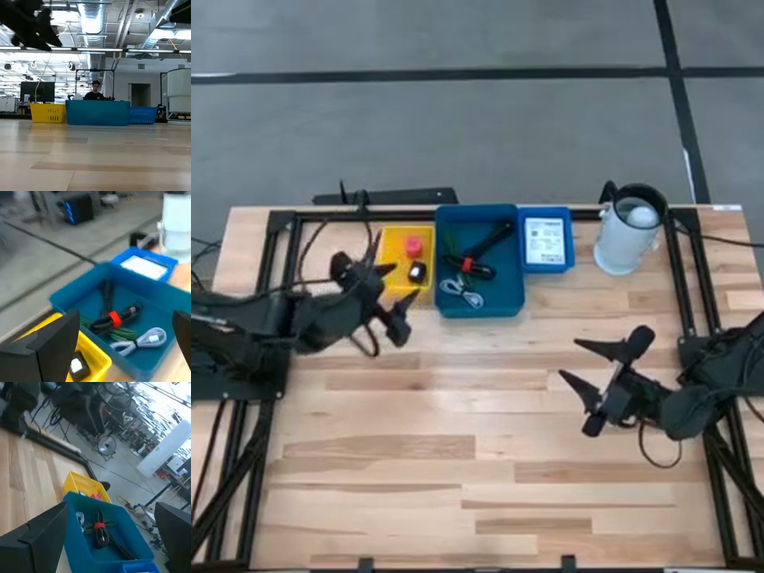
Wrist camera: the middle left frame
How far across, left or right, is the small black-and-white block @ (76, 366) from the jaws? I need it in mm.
65 mm to the left
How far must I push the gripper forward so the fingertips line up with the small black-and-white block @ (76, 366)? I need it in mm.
~109 mm
